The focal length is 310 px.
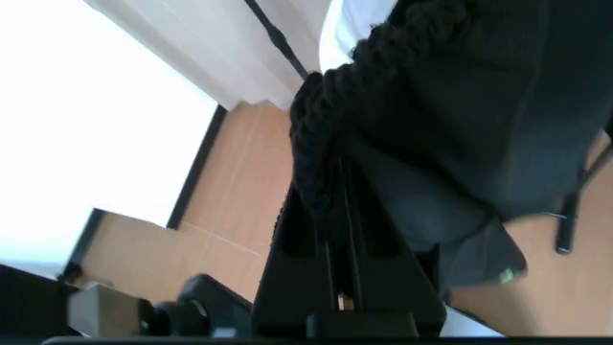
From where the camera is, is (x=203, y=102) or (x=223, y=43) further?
(x=203, y=102)

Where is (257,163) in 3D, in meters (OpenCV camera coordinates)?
(-0.284, -0.059, 1.787)

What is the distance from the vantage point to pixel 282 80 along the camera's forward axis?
1424mm

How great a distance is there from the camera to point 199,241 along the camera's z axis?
165.1cm

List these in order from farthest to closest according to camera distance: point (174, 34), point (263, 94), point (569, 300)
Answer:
1. point (263, 94)
2. point (174, 34)
3. point (569, 300)

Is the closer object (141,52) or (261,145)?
(141,52)

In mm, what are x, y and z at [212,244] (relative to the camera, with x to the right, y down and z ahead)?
(-494, 369, 1627)

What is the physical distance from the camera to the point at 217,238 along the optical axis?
5.356 ft

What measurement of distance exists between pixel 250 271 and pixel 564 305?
120.6cm

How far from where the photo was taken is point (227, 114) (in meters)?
2.005

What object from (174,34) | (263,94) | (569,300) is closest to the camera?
(569,300)

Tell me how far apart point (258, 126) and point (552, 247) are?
4.867ft

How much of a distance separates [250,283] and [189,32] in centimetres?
111.8

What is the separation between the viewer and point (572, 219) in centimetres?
102.1

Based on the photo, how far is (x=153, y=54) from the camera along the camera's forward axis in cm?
132.3

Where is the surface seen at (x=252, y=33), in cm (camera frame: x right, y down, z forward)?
(-19.7, -50.5, 111.9)

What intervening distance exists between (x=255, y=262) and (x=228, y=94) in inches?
34.19

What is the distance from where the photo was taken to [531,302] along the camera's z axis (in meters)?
1.010

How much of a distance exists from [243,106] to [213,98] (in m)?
0.183

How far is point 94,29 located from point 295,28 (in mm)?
758

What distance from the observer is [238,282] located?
1.516 metres

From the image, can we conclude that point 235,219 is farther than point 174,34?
Yes

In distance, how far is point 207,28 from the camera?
1124 millimetres
